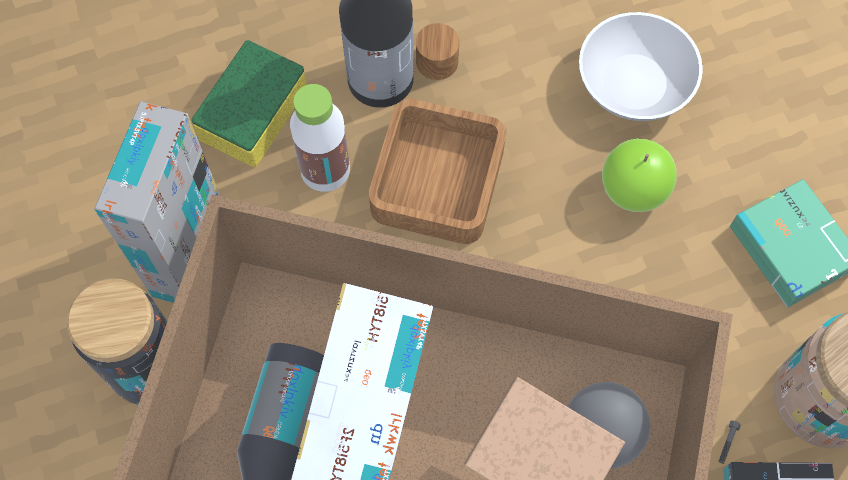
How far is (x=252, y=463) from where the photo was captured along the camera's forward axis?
2.856ft

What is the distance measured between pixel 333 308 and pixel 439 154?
0.170 metres

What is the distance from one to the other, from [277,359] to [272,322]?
0.227 feet

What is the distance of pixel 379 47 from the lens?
94.7 centimetres

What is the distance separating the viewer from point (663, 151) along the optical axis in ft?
3.173

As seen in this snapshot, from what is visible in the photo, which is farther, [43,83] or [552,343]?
[43,83]

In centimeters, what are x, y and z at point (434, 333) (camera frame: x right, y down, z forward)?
(0.9, 7.8, 95.8)

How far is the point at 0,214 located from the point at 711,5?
2.215 ft

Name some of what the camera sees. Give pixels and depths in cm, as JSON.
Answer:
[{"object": "bowl", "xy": [640, 66], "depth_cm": 105.3}, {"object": "tray", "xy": [437, 171], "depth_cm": 101.4}]

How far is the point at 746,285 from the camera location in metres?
0.977

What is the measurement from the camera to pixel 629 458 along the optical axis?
87.5 cm

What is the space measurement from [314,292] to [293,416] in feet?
0.423

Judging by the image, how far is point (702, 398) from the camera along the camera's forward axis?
0.837 metres

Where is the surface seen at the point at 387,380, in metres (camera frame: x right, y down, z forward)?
(-0.026, 0.100, 0.821)

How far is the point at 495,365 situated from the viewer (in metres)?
0.948

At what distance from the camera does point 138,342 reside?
0.820 m

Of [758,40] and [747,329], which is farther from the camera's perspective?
[758,40]

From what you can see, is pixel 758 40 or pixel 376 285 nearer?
pixel 376 285
